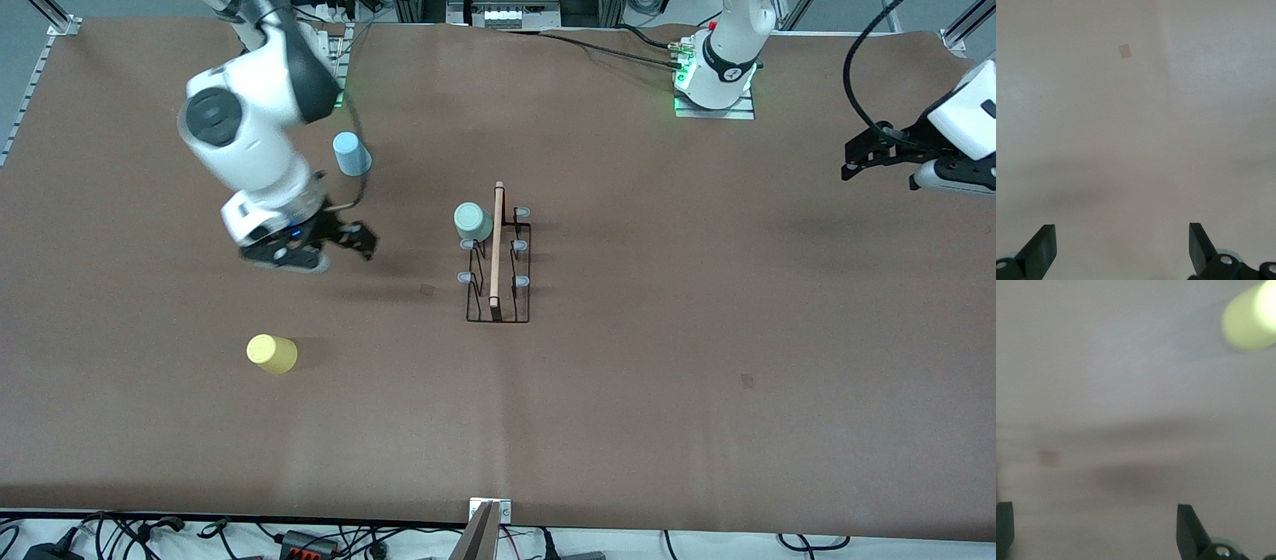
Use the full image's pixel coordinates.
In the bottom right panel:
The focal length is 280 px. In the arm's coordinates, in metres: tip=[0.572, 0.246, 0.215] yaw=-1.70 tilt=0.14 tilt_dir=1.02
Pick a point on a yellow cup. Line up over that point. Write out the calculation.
Yellow cup: at (1269, 309)
Spot straight below the gripper: (1126, 442)
Gap right in the picture: about 0.150 m
Gap up in the picture: about 0.150 m
Picture right, in the arm's axes = (cos(yaw), sin(yaw)) = (cos(-1.70), sin(-1.70)) = (-0.129, -0.992)
Picture up, in the arm's axes = (-sin(yaw), cos(yaw)) = (0.992, -0.129)
Move = gap right * picture right + gap up * picture up = 0.150 * (-0.129, -0.992) + 0.150 * (0.992, -0.129) = (0.129, -0.168) m
New position = tip + move = (0.572, 0.246) + (0.129, -0.168) = (0.701, 0.078) m
Length of the move = sqrt(0.129^2 + (-0.168)^2) = 0.212 m
Lined up before moving (within 0.02 m)? 0.212 >= 0.02, so no
